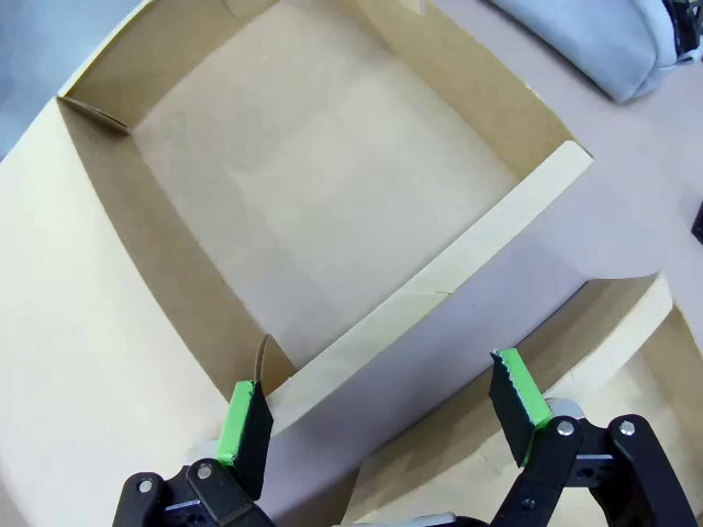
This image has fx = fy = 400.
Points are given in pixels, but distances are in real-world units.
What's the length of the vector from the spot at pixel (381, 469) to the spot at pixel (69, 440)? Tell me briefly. Roughly 17.1 cm.
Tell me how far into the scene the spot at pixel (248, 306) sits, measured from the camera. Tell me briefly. Looks like 24.8 cm.
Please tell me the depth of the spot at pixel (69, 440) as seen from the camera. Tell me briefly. About 15.9 cm.
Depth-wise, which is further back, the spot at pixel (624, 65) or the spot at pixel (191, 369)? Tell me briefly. My answer is the spot at pixel (624, 65).
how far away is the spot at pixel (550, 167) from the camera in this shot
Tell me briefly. It's roughly 14.8 cm from the lens.
